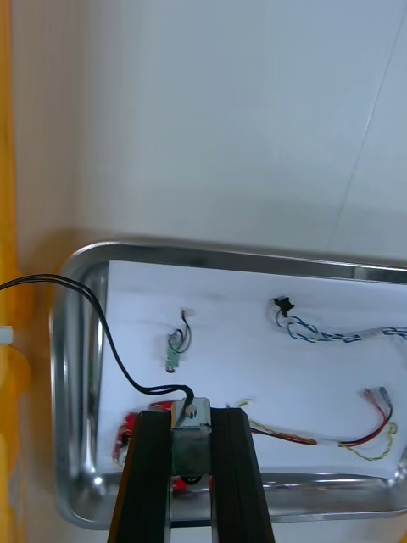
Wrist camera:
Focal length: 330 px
Query: What distance separates the spot at pixel (303, 202) from the camera in m? Roughly is fine. Leave out the unit.
Result: 0.22
Query: Judge whether the metal tray at pixel (72, 382) lies more than 0.4 m away from the camera. Return a boolean.
Result: False
Query: From this vantage point, how far off is the spot at pixel (123, 184) in m? Roughly is fine. Leave out the unit.
Result: 0.20
Query: Tell me how far into the scene the spot at pixel (33, 177) sits, measured from the camera. In m, please. Roughly is fine. Leave out the unit.
Result: 0.20
Query: How far off is the spot at pixel (117, 173) from whoever took this picture in m? Roughly is fine. Leave out the unit.
Result: 0.20
